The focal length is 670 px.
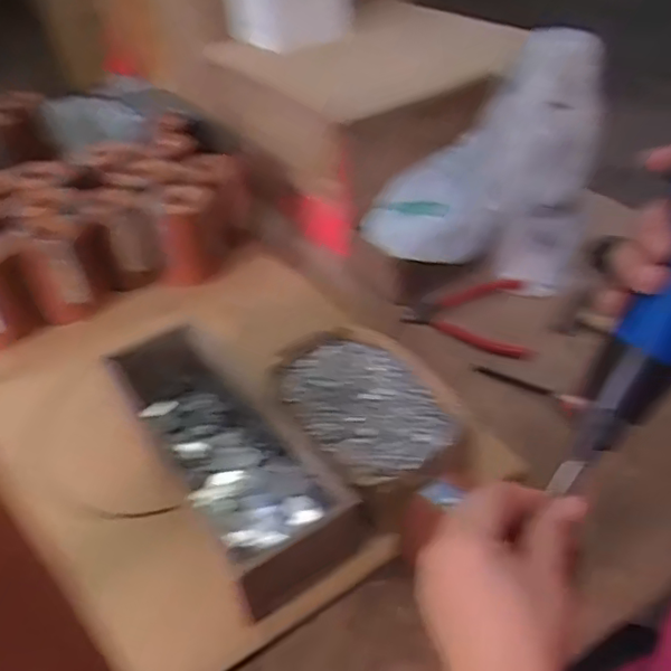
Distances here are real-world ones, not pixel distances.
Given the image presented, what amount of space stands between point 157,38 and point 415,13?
558 millimetres

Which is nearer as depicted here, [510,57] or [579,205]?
[579,205]

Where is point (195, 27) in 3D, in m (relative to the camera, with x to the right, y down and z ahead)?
(-0.228, -0.500, 1.093)

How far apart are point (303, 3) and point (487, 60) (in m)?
0.259

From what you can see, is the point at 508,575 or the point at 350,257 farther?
the point at 350,257

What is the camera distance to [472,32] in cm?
87.4

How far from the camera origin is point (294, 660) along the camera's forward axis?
457mm

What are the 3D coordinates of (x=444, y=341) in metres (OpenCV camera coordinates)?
(0.113, 0.006, 0.696)

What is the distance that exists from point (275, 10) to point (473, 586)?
86.2 cm

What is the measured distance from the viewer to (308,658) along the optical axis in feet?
1.504

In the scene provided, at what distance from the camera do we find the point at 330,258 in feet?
2.761

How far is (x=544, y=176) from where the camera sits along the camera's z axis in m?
0.675

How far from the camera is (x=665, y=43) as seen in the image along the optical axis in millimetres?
606

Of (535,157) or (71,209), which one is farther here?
(71,209)

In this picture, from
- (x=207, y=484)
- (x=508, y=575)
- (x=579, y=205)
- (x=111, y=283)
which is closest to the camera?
(x=508, y=575)

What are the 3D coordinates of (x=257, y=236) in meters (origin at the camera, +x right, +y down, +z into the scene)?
(-0.101, -0.129, 0.877)

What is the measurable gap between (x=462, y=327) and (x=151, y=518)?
36.5cm

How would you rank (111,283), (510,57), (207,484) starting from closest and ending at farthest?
(207,484) → (111,283) → (510,57)

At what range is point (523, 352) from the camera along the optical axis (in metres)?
0.671

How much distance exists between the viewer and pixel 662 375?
0.308 m

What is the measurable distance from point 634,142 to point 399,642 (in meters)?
0.515

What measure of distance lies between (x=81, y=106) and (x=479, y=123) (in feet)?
2.446

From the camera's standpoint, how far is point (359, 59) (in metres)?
0.895
